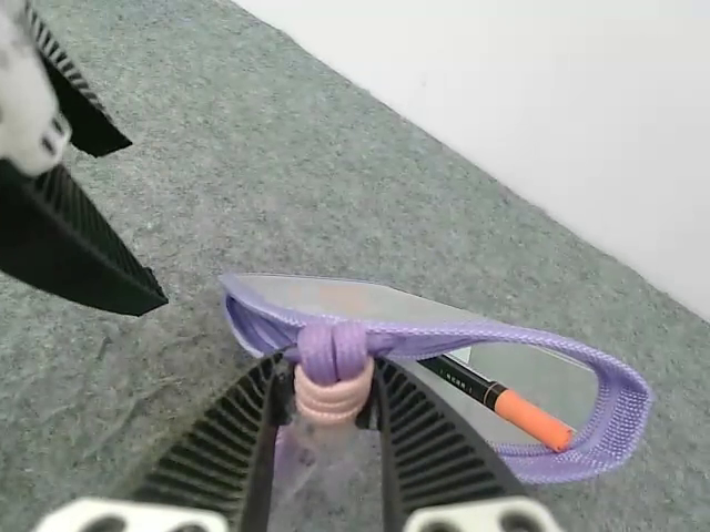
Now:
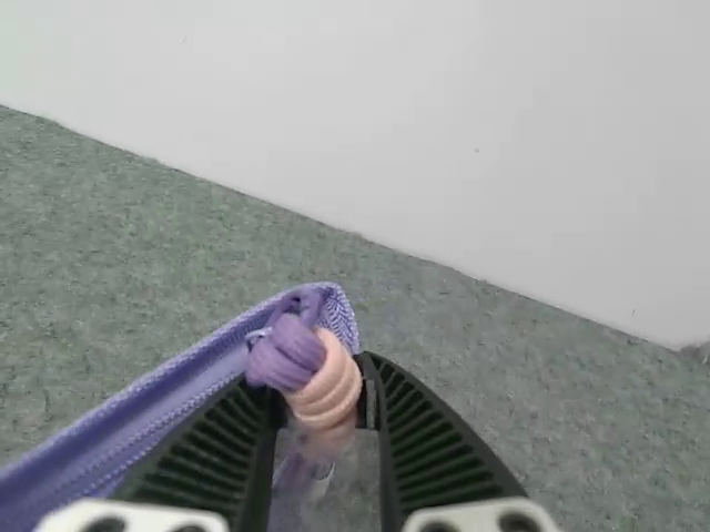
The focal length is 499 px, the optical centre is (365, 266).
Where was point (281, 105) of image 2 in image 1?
[510, 59]
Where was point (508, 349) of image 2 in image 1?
[679, 371]
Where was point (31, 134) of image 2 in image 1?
[271, 44]
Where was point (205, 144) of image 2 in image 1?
[420, 85]
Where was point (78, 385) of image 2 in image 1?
[277, 269]
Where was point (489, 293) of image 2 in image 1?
[670, 308]
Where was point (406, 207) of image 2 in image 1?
[606, 194]
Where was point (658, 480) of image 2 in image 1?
out of view
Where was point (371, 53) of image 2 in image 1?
[629, 21]
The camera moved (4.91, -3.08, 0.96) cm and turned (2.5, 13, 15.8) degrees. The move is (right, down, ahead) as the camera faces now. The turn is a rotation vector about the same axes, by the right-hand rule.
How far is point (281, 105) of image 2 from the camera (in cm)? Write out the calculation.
Same point in image 1: (510, 59)
Lens distortion: small
Corrected for the turn = (510, 59) rotated by (-2.5, -13, -15.8) degrees = (337, 74)
Disparity in x = 337 - 281 = 56 px
Pixels from centre = 337 - 365 = -28 px
Depth = (focal length * move right - pixels from centre * move ahead) / disparity = (499 * 4.91 - (-28) * 0.96) / 56 = (2450.09 - (-26.88)) / 56 = 2476.97 / 56 = 44.2 cm
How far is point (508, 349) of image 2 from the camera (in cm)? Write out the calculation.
Same point in image 1: (679, 371)
Lens distortion: small
Corrected for the turn = (679, 371) rotated by (-2.5, -13, -15.8) degrees = (558, 315)
Disparity in x = 558 - 508 = 50 px
Pixels from centre = 558 - 365 = 193 px
Depth = (focal length * move right - pixels from centre * move ahead) / disparity = (499 * 4.91 - 193 * 0.96) / 50 = (2450.09 - 185.28) / 50 = 2264.81 / 50 = 45.3 cm
